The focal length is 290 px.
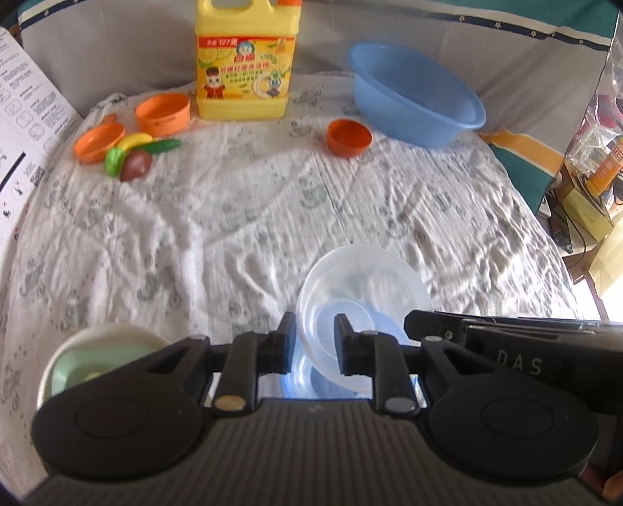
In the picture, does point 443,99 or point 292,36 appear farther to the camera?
point 443,99

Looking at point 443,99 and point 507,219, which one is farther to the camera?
point 443,99

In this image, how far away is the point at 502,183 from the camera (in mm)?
471

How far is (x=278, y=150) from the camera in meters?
0.392

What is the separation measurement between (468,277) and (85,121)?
68.7 centimetres

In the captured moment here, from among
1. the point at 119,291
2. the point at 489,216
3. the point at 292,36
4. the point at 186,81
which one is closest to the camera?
the point at 119,291

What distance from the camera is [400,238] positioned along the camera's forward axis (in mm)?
340

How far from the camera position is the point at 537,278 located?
344 mm

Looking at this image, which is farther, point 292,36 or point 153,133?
point 153,133

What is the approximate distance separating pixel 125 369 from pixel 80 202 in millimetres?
357

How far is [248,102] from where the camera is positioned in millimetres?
400

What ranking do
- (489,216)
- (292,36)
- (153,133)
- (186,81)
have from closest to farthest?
(292,36)
(153,133)
(489,216)
(186,81)

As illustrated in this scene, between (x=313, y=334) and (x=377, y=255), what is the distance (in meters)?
0.064

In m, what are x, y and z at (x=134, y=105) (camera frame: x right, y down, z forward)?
(-0.333, -0.268, 0.413)

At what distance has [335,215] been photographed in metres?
0.344

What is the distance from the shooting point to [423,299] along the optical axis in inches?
6.94

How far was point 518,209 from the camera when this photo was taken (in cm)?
42.5

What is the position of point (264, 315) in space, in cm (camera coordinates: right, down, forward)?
(-4.6, 5.9, 25.7)

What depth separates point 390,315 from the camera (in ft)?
0.580

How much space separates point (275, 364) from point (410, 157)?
430 millimetres

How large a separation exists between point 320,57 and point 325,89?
8.2 centimetres

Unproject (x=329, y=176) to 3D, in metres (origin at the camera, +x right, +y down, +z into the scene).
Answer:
(0.020, -0.099, 0.380)

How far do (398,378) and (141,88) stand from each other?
0.664 metres
